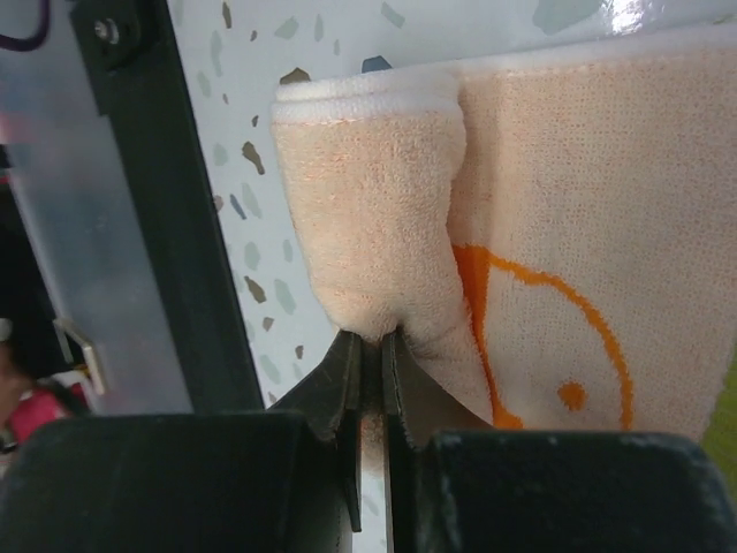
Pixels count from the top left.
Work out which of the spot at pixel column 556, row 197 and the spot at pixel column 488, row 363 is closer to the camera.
The spot at pixel column 556, row 197.
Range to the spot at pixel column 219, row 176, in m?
0.242 meters.
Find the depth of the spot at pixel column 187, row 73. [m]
0.234 meters.
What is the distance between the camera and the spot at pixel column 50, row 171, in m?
0.460 meters.
